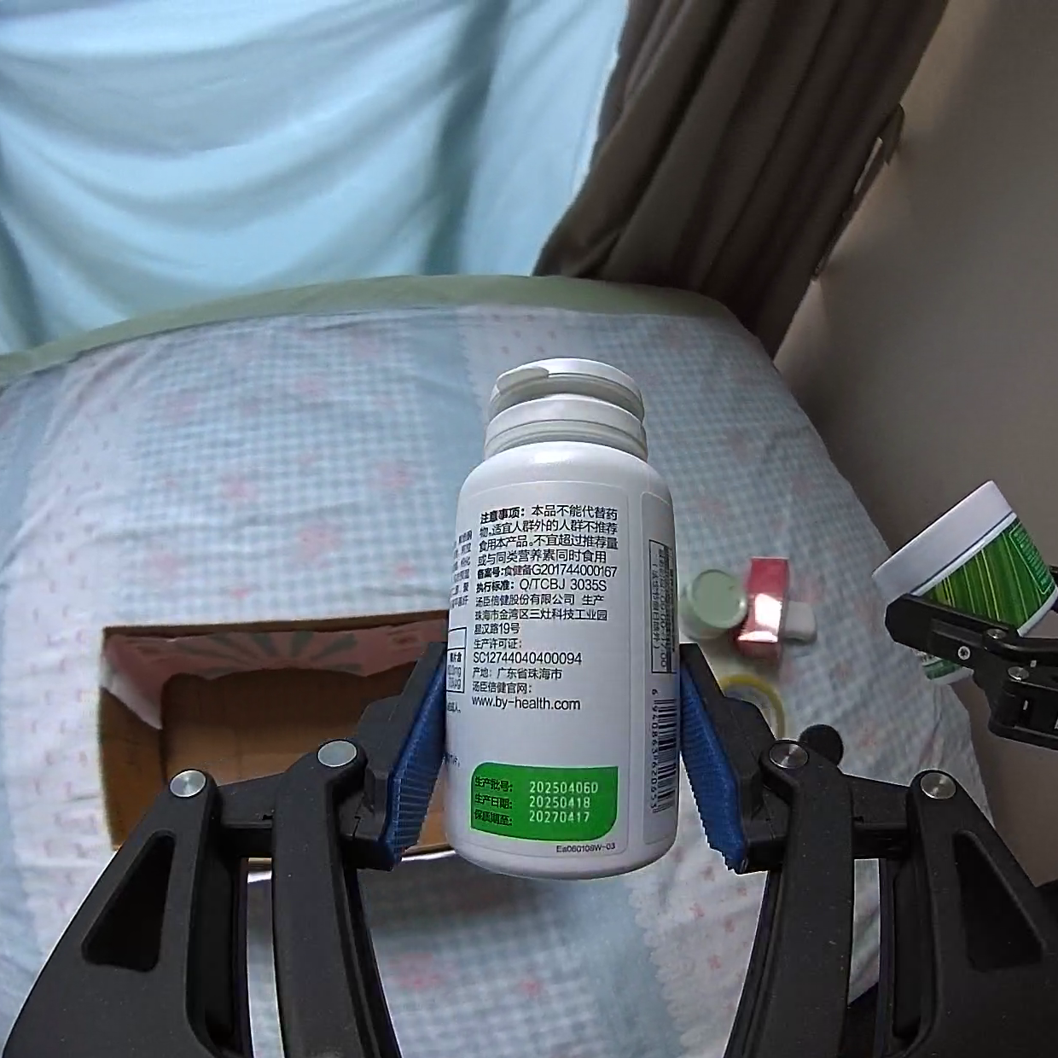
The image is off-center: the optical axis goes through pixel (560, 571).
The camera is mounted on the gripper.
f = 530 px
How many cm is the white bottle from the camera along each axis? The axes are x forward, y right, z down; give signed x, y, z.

[8.7, 0.0, 2.1]

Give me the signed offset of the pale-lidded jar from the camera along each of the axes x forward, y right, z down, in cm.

[50.4, 14.9, 7.9]

